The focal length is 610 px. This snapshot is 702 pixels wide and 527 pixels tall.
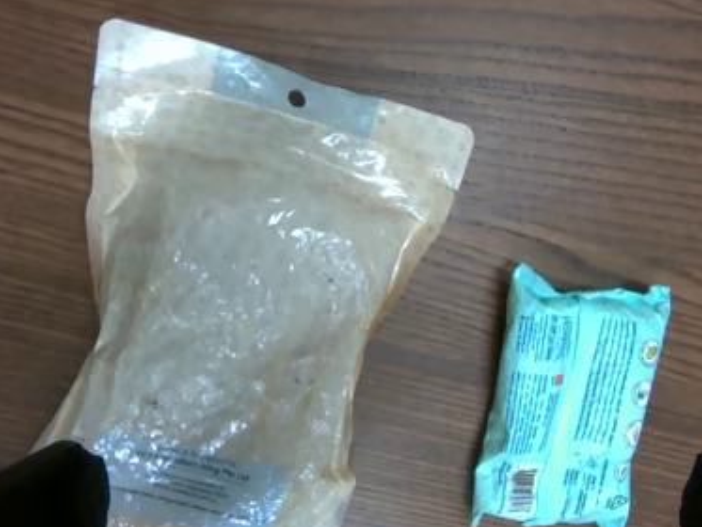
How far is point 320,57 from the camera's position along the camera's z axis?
0.279 metres

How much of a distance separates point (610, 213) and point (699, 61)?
0.088 meters

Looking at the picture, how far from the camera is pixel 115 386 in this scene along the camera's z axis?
0.809 ft

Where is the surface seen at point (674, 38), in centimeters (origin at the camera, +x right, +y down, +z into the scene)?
(15.9, -11.0, 28.9)

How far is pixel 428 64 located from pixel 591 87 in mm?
81

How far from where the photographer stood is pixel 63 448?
0.304 ft

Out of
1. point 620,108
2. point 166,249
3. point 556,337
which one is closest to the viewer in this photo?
point 166,249

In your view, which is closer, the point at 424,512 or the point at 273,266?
the point at 273,266

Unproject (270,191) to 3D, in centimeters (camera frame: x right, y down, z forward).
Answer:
(-3.2, -2.9, 25.1)

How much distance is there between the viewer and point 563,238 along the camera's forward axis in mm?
293

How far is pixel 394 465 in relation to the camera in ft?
0.975

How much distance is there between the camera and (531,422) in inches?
10.86

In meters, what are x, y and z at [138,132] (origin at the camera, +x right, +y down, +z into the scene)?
(-0.085, -0.053, 0.252)

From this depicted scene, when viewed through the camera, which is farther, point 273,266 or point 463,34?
point 463,34

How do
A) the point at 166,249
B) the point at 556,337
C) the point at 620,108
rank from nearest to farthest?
the point at 166,249 < the point at 556,337 < the point at 620,108

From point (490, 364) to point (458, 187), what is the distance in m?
0.088

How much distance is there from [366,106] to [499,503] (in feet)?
0.632

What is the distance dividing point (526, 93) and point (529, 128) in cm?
1.7

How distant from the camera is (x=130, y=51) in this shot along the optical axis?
24.4 centimetres

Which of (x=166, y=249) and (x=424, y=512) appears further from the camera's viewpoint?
(x=424, y=512)

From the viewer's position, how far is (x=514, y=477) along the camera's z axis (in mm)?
283

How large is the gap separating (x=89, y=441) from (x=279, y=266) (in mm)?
102

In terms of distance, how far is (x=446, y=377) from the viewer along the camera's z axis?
0.295 m
